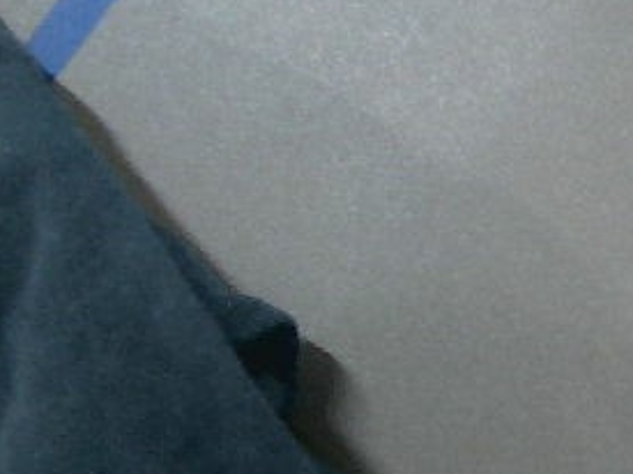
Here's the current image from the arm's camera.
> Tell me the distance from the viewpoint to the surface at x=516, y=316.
approx. 6.8in
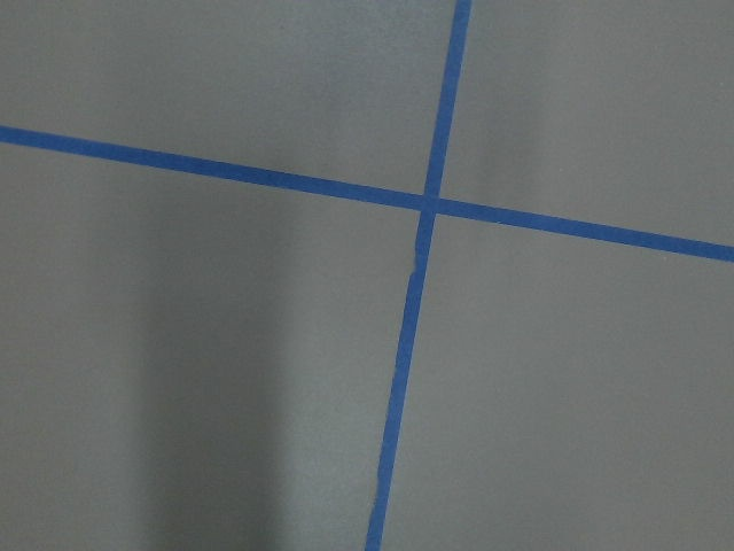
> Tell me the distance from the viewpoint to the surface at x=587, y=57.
approx. 13.4in
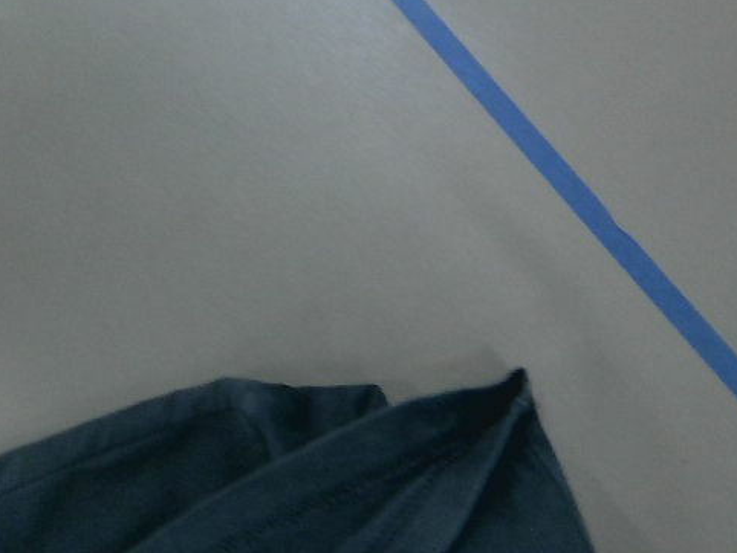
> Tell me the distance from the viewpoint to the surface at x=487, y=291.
approx. 10.5in
